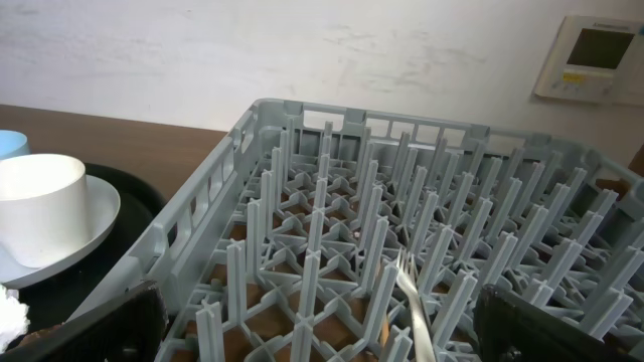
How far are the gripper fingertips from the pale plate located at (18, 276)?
The pale plate sits 321 millimetres from the gripper's fingertips.
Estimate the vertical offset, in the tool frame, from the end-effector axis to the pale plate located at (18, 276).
The up/down offset of the pale plate located at (18, 276) from the tool axis, in the end effector's frame, is 120 millimetres down.
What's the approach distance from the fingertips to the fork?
Looking down the gripper's axis, the fingertips are behind the fork by 196 millimetres.
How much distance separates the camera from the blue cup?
The depth of the blue cup is 316 millimetres.
